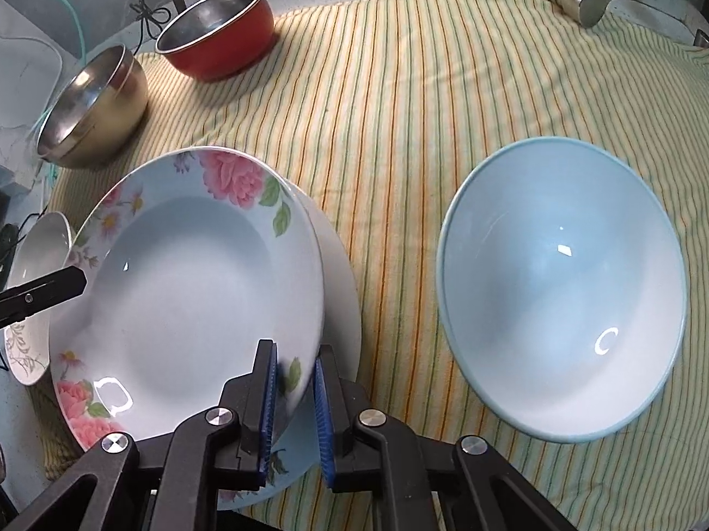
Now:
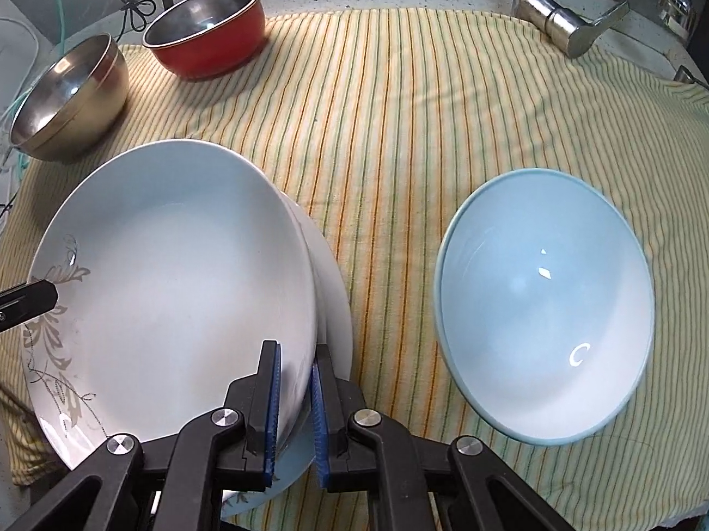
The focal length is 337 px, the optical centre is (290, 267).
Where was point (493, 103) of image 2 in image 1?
[506, 79]
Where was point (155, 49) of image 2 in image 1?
[167, 54]
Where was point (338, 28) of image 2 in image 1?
[347, 18]
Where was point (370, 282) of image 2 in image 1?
[384, 268]
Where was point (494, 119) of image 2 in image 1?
[508, 94]
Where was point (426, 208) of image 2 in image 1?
[440, 190]
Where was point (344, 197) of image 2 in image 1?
[357, 184]
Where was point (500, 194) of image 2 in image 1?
[507, 166]
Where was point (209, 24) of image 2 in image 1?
[217, 26]
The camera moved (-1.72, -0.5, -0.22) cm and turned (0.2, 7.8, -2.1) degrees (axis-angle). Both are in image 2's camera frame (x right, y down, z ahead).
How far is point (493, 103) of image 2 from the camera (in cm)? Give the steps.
In image 1: (506, 79)
Lens distortion: too large to triangulate
Depth ≈ 18.4 cm
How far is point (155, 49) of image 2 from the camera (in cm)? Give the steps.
In image 1: (167, 54)
Lens distortion: too large to triangulate
Depth ≈ 21.1 cm
